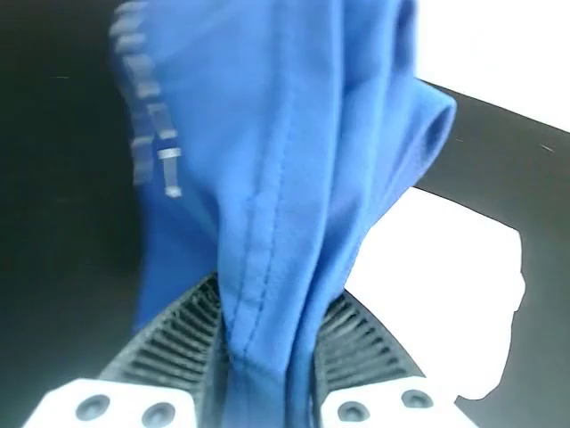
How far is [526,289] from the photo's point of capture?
14.03 inches

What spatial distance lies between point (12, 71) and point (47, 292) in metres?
0.172

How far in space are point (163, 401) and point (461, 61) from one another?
404 mm

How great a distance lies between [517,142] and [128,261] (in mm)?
366

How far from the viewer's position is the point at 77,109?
1.021 feet

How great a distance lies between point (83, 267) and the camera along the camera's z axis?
287 millimetres

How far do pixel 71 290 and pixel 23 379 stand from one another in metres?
0.063

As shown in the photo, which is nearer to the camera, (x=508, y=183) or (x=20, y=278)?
(x=20, y=278)

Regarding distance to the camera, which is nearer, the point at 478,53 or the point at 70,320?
the point at 70,320

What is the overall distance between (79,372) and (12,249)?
97 mm

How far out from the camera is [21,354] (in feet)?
0.875

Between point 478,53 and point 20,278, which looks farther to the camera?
point 478,53

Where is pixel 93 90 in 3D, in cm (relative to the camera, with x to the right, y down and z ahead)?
(-15.8, -9.7, 31.7)

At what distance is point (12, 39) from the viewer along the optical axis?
31.1 centimetres

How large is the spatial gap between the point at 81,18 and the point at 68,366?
0.880 feet

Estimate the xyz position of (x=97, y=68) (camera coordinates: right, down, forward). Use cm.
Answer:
(-15.7, -11.6, 32.1)

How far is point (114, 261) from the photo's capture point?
0.292m

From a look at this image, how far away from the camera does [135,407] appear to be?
7.3 centimetres

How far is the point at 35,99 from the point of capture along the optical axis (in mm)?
306

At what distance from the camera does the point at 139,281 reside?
29.2cm

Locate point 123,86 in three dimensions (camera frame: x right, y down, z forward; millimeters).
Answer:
(-136, -102, 322)
